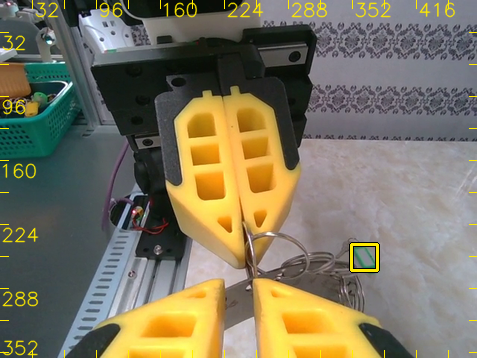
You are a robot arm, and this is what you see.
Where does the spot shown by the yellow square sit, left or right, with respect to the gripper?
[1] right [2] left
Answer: 1
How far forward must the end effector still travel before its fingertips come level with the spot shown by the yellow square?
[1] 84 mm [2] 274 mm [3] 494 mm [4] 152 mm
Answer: 2
